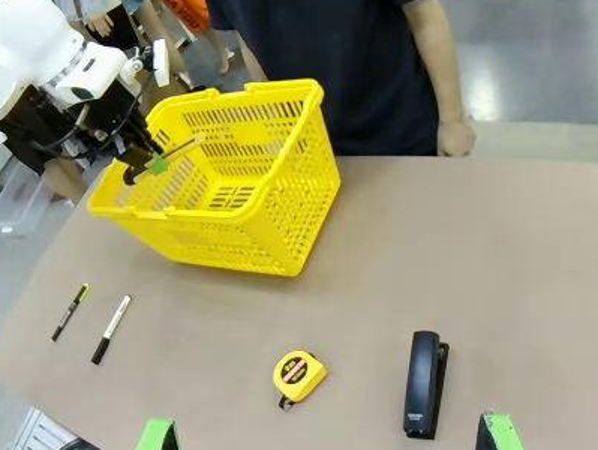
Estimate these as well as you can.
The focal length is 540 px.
I want to know how far the point at (114, 275) is from the camera.
(A) 100.4 cm (B) 175.9 cm
A
From where the camera sits, does the point at (523, 77) lie nearer than the point at (140, 407)?
(A) Yes (B) No
B
Which is farther from the spot the photo was taken from, the point at (63, 206) or the point at (75, 447)?
(A) the point at (75, 447) (B) the point at (63, 206)
B
Report the depth value at the point at (108, 258).
(A) 69.4 cm (B) 30.6 cm (C) 104.5 cm (D) 46.1 cm
C
Give me the range from the camera to the point at (367, 147).
(A) 35.1 cm (B) 62.0 cm (C) 109.6 cm
C
